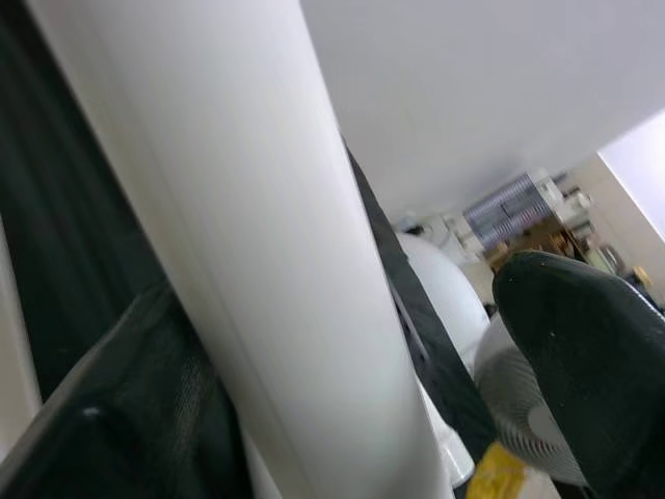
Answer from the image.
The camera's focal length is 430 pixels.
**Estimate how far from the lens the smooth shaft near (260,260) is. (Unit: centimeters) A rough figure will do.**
6 cm

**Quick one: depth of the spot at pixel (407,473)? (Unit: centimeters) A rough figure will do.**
8 cm

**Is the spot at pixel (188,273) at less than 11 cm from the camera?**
Yes

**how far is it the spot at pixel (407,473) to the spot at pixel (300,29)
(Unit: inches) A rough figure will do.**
3 in

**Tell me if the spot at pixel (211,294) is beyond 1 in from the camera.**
Yes

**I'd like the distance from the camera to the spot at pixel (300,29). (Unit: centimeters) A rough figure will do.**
6 cm

